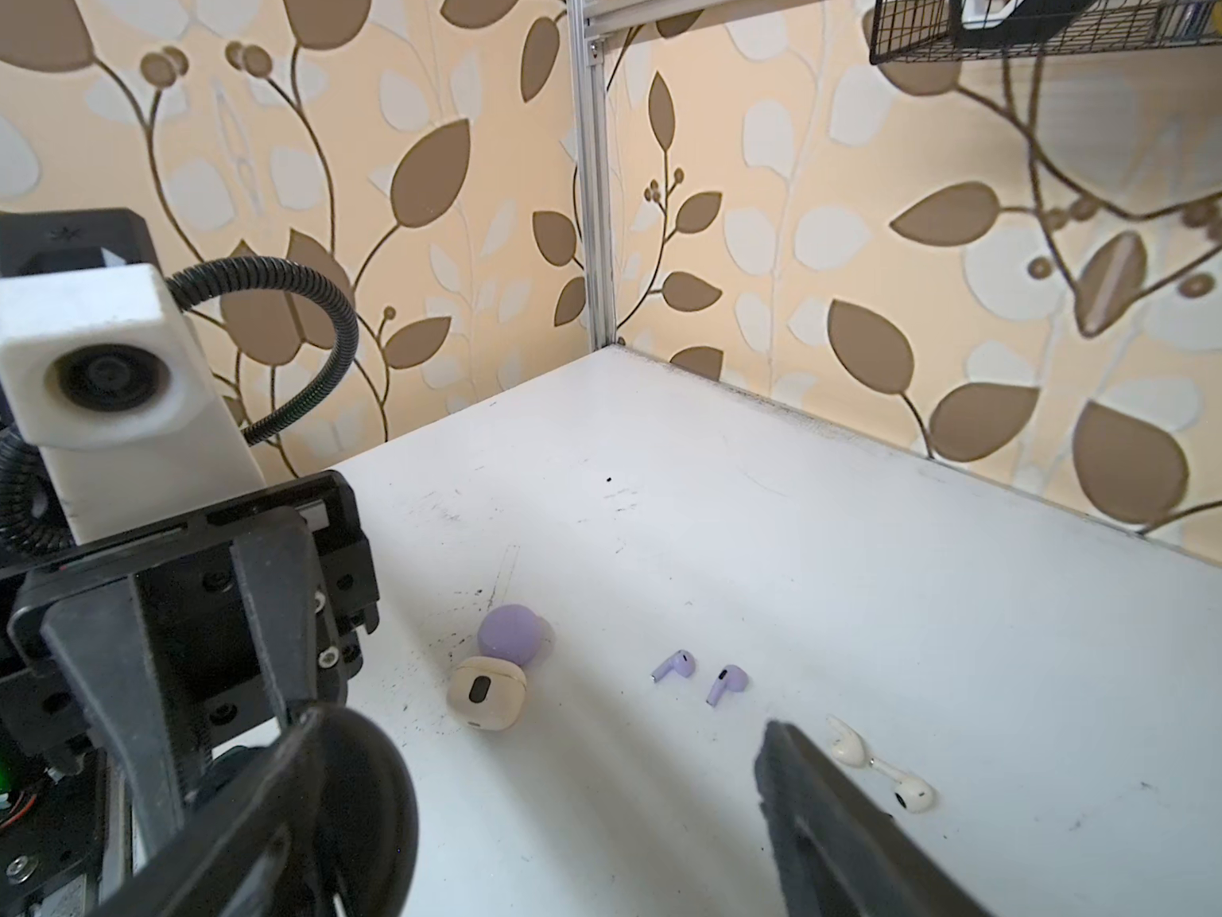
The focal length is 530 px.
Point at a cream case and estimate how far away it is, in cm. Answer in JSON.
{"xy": [490, 693], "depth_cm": 36.3}
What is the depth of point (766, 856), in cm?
28.8
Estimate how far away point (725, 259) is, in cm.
69.7
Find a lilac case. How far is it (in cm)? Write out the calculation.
Position in the image: (511, 633)
Edge pixels: (481, 623), (545, 643)
Apparent size = √((545 - 481)² + (643 - 623)²) = 67 px
True size ≈ 5.1 cm
Distance = focal length × true size / apparent size = 530 × 5.1 / 67 = 40.3 cm
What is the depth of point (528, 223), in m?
0.803
